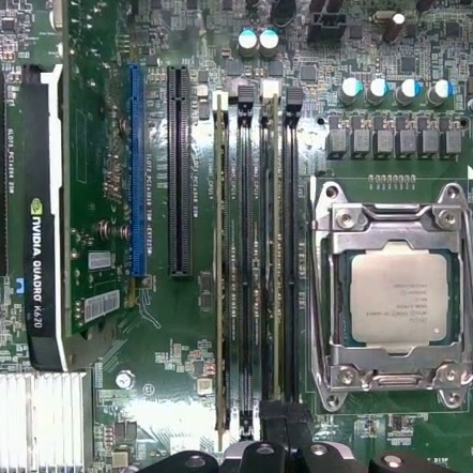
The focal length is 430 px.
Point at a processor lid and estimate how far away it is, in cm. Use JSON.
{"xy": [400, 300], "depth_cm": 18.5}
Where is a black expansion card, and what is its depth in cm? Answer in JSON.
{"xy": [42, 209], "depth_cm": 11.8}
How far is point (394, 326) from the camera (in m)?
0.186
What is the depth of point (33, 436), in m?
0.177
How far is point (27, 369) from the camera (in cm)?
18.6
